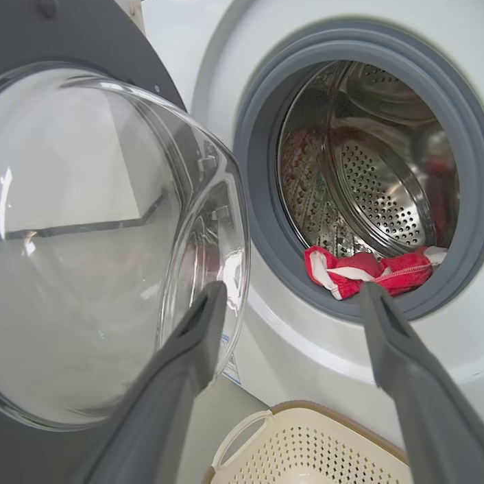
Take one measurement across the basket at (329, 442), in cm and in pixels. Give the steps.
Physical size: about 23.3 cm
Edge pixels: (221, 442), (389, 442)
Apparent size = 389 - 221 = 168 px
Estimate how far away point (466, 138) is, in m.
0.27
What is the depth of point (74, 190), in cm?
21.9
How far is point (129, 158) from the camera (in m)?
0.26
